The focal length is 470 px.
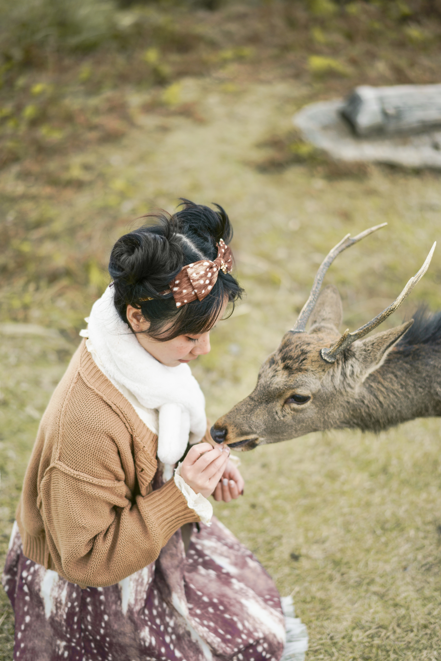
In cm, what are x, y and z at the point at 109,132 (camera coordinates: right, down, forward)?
(-191, -341, 803)

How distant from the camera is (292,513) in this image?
3561mm

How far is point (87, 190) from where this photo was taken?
6.96 metres

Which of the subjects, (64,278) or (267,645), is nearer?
(267,645)

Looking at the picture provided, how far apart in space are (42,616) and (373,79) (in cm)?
997

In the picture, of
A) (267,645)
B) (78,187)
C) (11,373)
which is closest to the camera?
(267,645)

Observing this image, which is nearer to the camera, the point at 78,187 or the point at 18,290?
the point at 18,290

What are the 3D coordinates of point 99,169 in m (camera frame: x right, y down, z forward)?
(-1.92, -2.56, 7.38)

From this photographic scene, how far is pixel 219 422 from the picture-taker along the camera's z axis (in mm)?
2586

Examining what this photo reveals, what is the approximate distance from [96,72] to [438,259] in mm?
7390

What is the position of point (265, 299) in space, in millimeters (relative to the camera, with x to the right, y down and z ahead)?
(533, -371, 5488)

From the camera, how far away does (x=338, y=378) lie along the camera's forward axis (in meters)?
2.57

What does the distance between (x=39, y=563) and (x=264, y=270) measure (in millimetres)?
4407

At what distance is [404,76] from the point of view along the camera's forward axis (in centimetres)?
882

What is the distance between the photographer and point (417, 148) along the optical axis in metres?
7.50

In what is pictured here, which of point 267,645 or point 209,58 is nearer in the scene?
point 267,645

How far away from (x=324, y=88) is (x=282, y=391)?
8.64 metres

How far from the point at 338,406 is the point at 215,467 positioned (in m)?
1.00

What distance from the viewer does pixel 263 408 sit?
261cm

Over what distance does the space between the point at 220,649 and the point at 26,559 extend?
1023 mm

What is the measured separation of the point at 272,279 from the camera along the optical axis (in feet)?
18.8

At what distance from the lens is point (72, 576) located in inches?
73.5

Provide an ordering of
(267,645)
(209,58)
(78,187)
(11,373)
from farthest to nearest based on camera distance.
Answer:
(209,58)
(78,187)
(11,373)
(267,645)
